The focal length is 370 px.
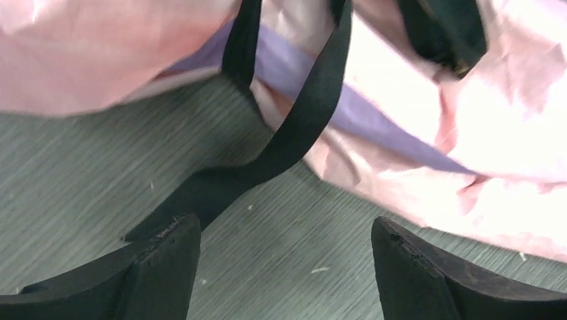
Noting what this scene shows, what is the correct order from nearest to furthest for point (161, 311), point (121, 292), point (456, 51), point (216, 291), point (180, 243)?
point (121, 292), point (161, 311), point (180, 243), point (456, 51), point (216, 291)

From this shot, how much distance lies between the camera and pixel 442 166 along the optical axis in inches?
6.10

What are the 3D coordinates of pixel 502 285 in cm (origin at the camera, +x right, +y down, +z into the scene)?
(4.5, 2.6, 7.4)

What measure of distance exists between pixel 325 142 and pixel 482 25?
8.0cm

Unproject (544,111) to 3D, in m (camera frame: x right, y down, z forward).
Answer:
(0.112, -0.021, 0.157)

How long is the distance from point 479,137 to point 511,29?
0.150 ft

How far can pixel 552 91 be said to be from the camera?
0.155 m

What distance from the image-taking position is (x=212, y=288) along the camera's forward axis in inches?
7.39

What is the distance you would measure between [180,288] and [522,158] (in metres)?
0.150

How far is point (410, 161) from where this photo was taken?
16.4 centimetres

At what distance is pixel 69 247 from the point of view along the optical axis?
0.181 m

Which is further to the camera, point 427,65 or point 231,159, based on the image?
point 231,159

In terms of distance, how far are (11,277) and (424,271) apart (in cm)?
18.9

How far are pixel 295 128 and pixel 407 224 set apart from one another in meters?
0.101

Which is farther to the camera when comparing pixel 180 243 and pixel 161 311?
pixel 180 243

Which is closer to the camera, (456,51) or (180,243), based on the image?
(180,243)

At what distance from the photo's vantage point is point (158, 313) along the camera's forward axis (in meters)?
0.101

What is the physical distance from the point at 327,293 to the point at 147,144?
0.123m

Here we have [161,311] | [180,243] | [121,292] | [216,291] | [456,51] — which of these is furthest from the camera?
[216,291]

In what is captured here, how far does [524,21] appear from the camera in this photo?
0.492 feet

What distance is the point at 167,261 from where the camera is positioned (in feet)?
0.358

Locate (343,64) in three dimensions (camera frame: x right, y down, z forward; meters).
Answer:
(0.022, -0.035, 0.136)

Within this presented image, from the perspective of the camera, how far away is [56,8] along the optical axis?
0.338 feet
